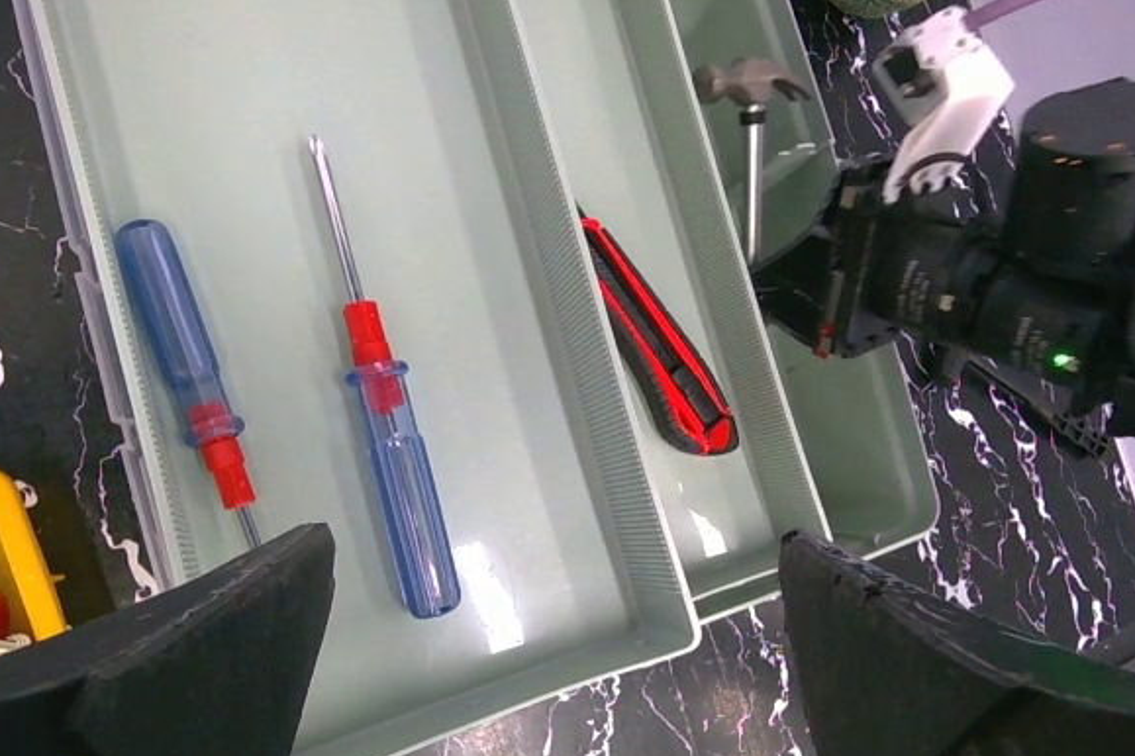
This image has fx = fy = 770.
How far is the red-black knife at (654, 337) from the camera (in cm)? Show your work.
Actual span ≈ 13.9 cm
Endpoints: (596, 218), (712, 456)
Apparent span = √((712 − 596)² + (456 − 218)²) = 265 px
Distance = focal length × actual span ÷ apparent span = 770 × 13.9 ÷ 265 = 40.4 cm
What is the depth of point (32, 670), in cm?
7.6
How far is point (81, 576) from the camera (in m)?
0.420
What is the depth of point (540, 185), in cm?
30.8
